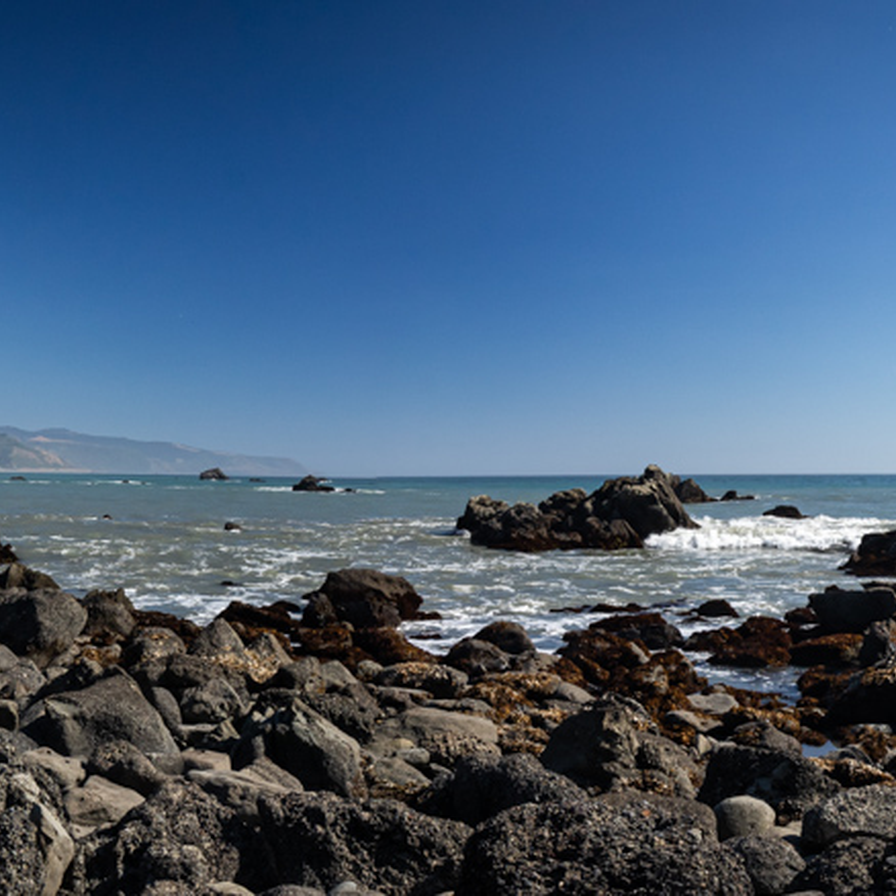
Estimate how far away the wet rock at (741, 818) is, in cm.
542.6
